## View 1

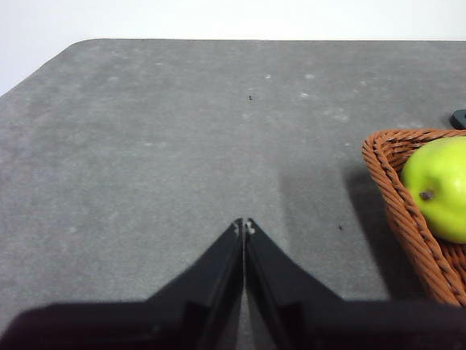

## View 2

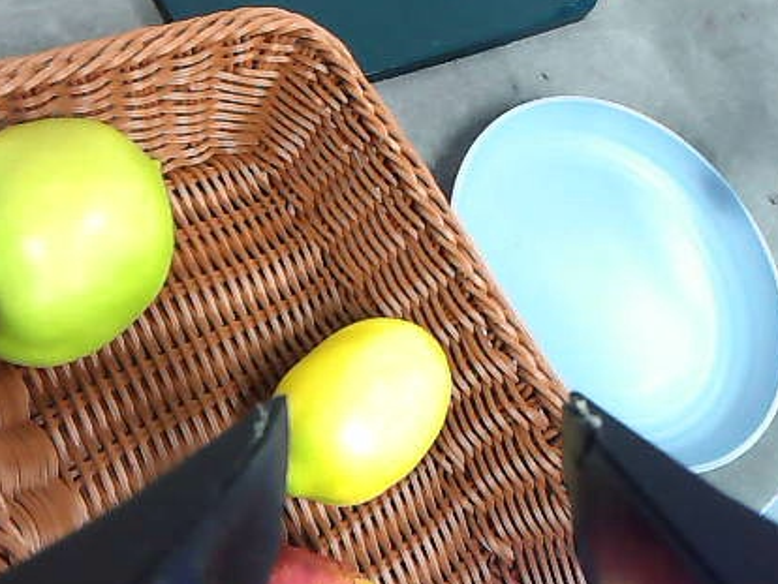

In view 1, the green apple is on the right.
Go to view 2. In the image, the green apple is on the left.
